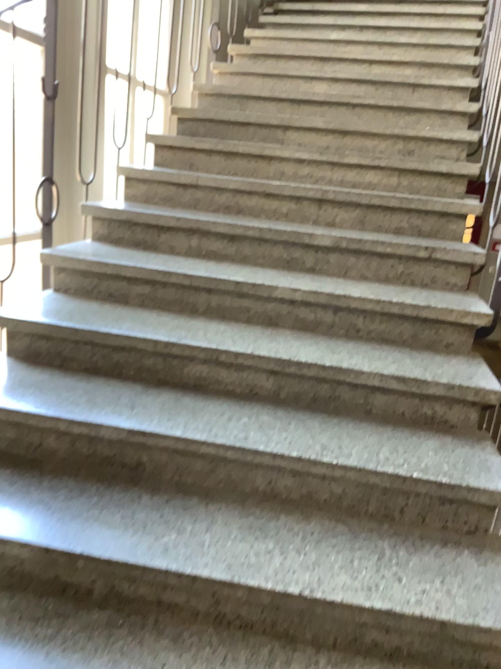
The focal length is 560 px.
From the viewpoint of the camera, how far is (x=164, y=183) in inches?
103

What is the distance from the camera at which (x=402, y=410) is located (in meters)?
1.70

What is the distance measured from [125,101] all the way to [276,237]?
1.15 metres

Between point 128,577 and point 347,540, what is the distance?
0.53 meters

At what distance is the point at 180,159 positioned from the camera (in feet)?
9.58

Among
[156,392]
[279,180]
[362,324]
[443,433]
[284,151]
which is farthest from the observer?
[284,151]

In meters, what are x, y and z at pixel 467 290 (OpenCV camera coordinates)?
(0.82, -0.14, 2.12)

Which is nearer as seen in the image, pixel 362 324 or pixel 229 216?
pixel 362 324

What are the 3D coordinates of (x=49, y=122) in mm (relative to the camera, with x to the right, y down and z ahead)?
(-738, -753, 2076)

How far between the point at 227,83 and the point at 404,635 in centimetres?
318

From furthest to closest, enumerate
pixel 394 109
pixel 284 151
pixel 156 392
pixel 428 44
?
pixel 428 44 > pixel 394 109 > pixel 284 151 > pixel 156 392

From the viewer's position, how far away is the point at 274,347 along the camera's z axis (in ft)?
5.95

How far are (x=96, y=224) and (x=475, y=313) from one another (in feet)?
5.06

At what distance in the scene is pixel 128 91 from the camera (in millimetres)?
2738

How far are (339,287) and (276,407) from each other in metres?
0.52

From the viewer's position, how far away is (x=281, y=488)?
150cm

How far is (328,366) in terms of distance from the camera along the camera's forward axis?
171 centimetres

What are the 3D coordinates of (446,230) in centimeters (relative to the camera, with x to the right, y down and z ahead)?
(82, -40, 234)

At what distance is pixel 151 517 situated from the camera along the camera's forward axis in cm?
140

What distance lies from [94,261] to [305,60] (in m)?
2.41

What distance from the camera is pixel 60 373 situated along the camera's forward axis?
1833 mm

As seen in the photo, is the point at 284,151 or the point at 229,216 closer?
the point at 229,216

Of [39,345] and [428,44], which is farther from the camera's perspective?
[428,44]
